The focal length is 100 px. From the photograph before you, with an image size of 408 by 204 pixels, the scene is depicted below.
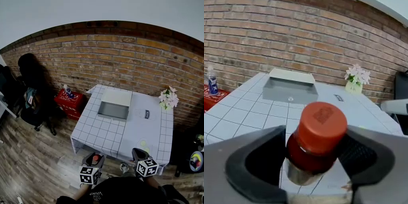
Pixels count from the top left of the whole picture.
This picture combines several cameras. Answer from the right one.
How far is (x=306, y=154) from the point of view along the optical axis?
9.3 cm

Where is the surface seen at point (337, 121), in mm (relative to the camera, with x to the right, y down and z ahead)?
(25, 17, 84)

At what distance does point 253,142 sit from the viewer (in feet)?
0.245

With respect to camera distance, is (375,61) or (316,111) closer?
(316,111)

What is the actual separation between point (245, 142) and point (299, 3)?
0.800m

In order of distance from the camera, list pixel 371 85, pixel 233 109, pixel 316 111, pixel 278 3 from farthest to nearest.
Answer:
pixel 371 85, pixel 278 3, pixel 233 109, pixel 316 111

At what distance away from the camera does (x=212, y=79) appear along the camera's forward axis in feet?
1.997

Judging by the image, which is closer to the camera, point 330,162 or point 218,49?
point 330,162

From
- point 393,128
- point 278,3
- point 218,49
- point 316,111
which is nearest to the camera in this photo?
point 316,111

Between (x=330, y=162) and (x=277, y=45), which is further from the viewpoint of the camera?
(x=277, y=45)

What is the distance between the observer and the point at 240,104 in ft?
1.181

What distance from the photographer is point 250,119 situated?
317 millimetres

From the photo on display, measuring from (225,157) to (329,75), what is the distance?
2.568 feet

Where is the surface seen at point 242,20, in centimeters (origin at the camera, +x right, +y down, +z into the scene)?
(-46.3, -55.1, 51.6)

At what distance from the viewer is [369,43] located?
0.652m

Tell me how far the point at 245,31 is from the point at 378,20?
104.3 cm

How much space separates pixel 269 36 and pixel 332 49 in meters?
0.466

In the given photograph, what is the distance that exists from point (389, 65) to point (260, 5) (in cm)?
118.6

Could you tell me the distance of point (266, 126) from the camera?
1.019 feet

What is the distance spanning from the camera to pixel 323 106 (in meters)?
0.092

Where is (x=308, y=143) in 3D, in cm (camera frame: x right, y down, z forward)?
(0.2, 3.3, 8.2)

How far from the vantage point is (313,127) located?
7.7 centimetres

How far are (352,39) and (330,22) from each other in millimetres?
210
